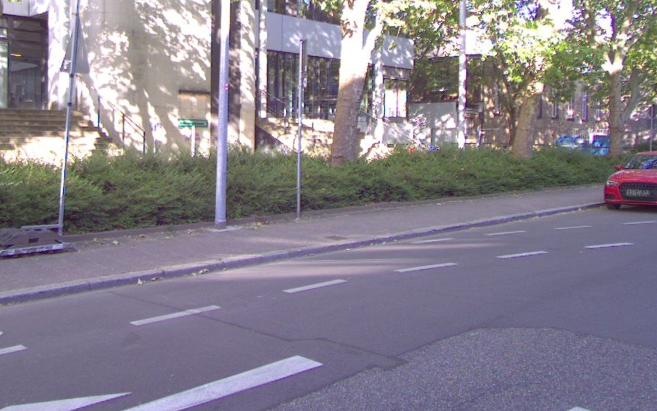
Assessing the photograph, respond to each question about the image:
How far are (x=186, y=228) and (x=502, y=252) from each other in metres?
4.60

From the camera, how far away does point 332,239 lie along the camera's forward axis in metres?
10.1

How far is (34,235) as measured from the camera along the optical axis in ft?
24.7

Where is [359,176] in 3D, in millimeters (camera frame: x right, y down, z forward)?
(612, -589, 13769)

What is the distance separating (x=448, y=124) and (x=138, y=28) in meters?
32.5

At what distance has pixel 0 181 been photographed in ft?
25.5

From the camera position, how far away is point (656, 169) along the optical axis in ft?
55.3

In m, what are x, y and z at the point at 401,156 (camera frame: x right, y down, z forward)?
(1.85, -1.24, 17.34)

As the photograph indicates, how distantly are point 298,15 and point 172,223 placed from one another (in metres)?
22.6

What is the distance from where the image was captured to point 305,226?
11.0 m

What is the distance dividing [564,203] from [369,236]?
788 cm

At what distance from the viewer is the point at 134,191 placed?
979 cm

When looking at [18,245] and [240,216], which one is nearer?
[18,245]

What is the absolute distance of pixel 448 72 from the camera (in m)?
45.5

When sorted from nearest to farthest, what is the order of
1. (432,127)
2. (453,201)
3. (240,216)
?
(240,216) → (453,201) → (432,127)

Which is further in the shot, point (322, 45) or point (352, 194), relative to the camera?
point (322, 45)

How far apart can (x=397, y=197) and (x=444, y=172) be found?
239 centimetres

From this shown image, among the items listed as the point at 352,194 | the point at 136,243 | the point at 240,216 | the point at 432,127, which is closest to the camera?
the point at 136,243

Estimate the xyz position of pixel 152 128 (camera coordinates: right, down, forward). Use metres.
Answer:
(-5.31, -2.21, 18.76)

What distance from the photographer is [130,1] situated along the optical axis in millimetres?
17930

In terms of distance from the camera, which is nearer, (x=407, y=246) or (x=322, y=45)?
(x=407, y=246)

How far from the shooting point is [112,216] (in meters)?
9.31

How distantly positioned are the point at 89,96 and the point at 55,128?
215 centimetres
